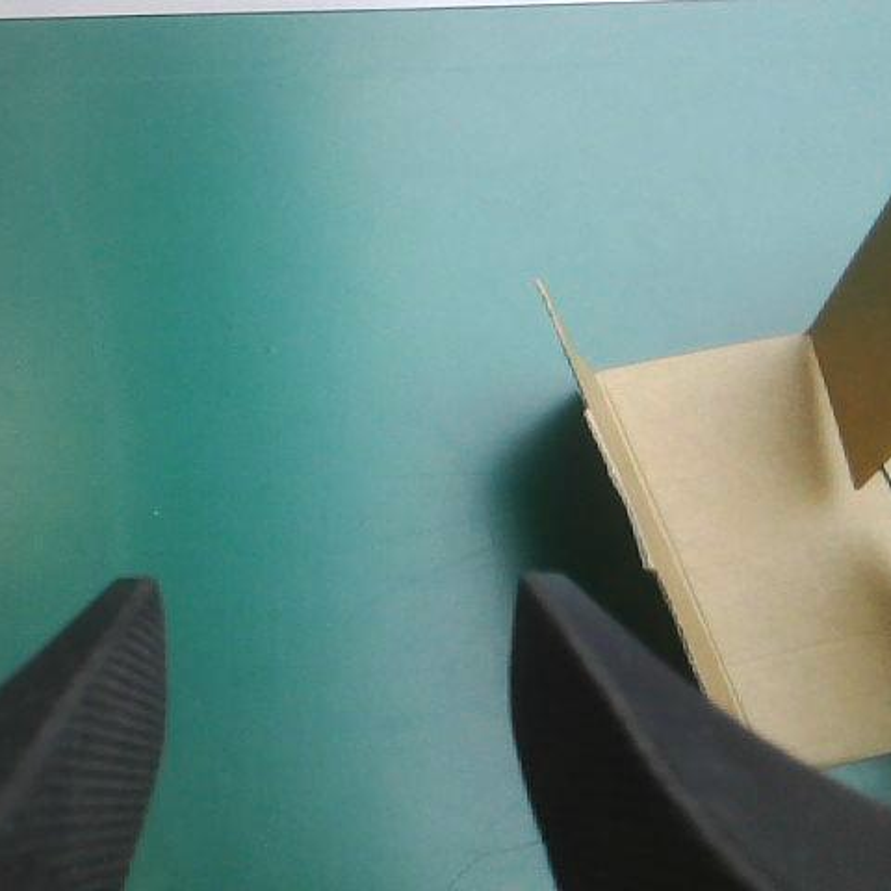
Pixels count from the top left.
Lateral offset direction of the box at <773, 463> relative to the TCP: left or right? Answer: right
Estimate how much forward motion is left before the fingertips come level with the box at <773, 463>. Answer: ~25.0 centimetres
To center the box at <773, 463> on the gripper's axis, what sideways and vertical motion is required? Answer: right 18.4 centimetres; down 9.0 centimetres
